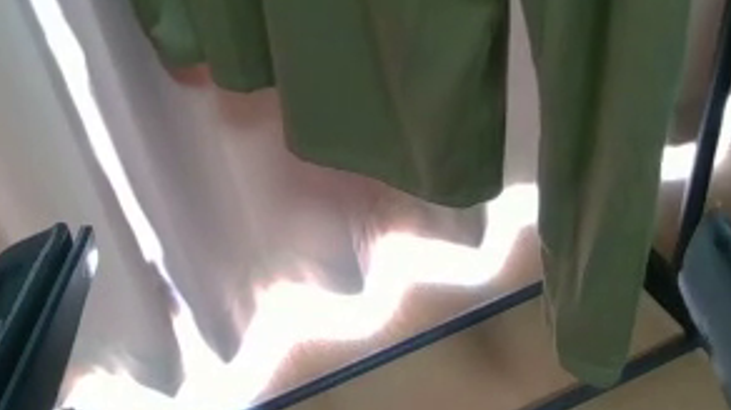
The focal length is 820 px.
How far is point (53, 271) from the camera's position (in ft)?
0.466

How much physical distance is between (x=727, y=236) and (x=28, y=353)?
0.128 meters

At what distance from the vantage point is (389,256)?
1.065 metres

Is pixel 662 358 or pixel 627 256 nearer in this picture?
pixel 627 256

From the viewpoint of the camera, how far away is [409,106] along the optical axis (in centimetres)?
60.2

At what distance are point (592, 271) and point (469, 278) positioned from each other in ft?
1.698

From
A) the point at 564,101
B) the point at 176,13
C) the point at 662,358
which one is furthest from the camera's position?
the point at 662,358

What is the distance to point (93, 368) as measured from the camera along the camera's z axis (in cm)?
99.0

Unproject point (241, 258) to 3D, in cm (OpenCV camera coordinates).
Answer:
(-15.1, 6.5, 97.7)

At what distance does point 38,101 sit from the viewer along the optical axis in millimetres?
720

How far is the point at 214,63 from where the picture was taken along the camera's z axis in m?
0.735

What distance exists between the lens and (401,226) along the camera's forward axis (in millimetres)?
1043

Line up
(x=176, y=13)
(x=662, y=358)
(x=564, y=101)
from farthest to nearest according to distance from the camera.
(x=662, y=358) > (x=176, y=13) > (x=564, y=101)

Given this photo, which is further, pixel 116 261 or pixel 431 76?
pixel 116 261

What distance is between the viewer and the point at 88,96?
0.739m

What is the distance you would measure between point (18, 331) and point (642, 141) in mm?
419

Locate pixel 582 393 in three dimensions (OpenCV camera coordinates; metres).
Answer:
(0.246, 0.217, 0.934)

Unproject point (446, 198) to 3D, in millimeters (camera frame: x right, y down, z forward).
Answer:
(63, -4, 658)

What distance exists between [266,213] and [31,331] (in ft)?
2.761

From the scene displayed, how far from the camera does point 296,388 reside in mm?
985

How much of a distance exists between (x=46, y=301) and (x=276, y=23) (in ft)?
1.657

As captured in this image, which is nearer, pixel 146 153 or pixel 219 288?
pixel 146 153

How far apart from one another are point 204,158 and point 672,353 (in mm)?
582
